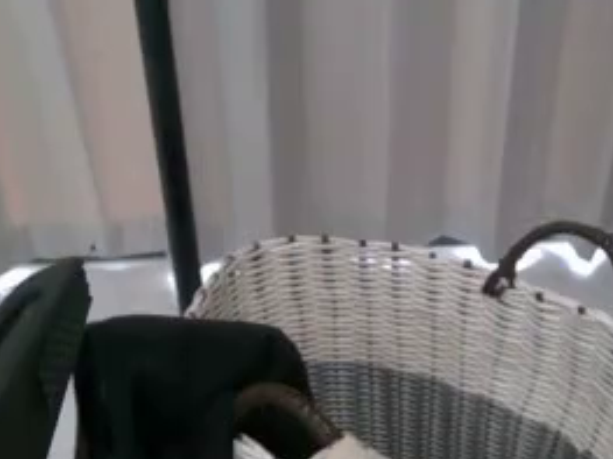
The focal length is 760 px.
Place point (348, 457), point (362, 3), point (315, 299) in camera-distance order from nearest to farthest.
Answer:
1. point (348, 457)
2. point (315, 299)
3. point (362, 3)

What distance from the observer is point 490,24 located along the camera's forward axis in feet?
4.252

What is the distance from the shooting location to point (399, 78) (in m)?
1.342

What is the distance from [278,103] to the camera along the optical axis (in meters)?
1.345

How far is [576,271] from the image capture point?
4.917ft

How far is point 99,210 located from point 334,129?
0.487 metres

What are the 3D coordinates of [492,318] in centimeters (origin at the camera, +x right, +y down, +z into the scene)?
(16.9, 8.1, 68.0)

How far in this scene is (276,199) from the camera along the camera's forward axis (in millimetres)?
1415

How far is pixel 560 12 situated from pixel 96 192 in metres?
0.896

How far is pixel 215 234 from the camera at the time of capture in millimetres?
1470

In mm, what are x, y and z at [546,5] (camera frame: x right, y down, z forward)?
(402, -373, 1293)

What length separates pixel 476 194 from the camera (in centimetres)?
147.0

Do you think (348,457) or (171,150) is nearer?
(348,457)

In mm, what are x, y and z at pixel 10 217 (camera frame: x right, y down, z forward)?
(-581, -21, 1485)

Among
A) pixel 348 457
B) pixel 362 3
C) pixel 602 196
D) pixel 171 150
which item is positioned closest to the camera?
pixel 348 457

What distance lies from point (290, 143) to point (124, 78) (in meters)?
0.310

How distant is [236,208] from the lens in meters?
1.435

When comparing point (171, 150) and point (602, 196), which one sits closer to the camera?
point (171, 150)

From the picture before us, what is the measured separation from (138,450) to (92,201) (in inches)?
43.37

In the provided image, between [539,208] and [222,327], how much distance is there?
1146mm

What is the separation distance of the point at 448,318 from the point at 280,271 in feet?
0.566

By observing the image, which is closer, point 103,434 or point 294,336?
point 103,434

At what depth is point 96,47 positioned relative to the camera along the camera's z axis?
4.308ft
